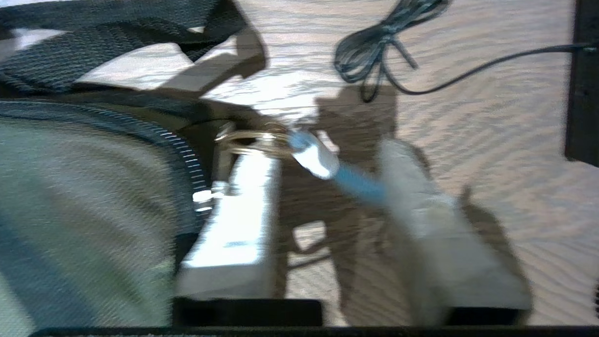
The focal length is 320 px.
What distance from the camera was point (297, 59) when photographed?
0.264 meters

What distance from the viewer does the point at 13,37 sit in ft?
0.805

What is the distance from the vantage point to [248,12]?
0.257 meters

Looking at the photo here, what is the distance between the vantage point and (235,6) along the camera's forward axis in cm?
25.5

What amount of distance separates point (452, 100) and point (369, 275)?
0.170 meters

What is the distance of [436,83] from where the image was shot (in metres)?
0.267

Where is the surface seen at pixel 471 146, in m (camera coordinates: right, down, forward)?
(0.151, -0.019, 0.277)

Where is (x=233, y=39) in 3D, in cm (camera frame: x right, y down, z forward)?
(-5.4, -10.6, 26.1)

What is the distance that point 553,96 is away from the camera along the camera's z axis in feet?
0.890

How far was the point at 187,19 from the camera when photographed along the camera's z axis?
0.820 feet

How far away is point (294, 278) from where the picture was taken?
0.952 ft

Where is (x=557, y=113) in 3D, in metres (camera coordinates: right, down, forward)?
(0.225, -0.048, 0.274)

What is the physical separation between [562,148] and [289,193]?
0.245m

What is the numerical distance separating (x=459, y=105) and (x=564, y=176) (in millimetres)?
119

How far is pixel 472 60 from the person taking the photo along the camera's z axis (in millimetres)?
264

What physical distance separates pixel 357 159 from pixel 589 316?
271 mm

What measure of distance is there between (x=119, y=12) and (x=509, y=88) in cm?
32.3

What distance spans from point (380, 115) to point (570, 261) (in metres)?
0.227
